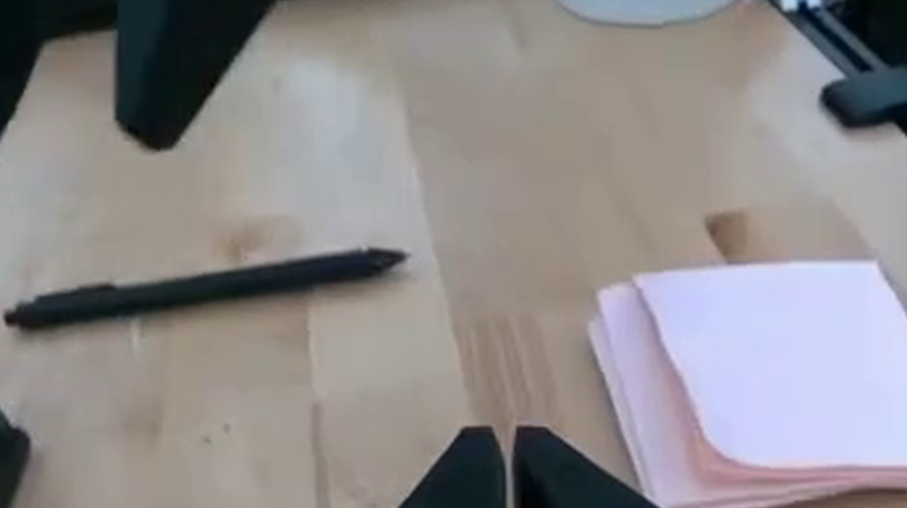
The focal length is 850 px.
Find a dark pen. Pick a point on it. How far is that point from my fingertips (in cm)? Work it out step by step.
Where the fingertips would meet: at (497, 455), depth ≈ 11.0 cm
Dark pen: at (93, 302), depth ≈ 29.9 cm
Forward = object depth − fingertip depth = 29.9 − 11.0 = 18.9 cm
Right of the fingertips ≈ -12.5 cm
Down from the fingertips ≈ -2.1 cm
Straight-line distance = √(forward² + right² + down²) = √(18.9² + (-12.5)² + (-2.1)²) = 22.8 cm
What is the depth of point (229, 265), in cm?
31.0
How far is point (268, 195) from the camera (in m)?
0.339
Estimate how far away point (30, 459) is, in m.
0.255
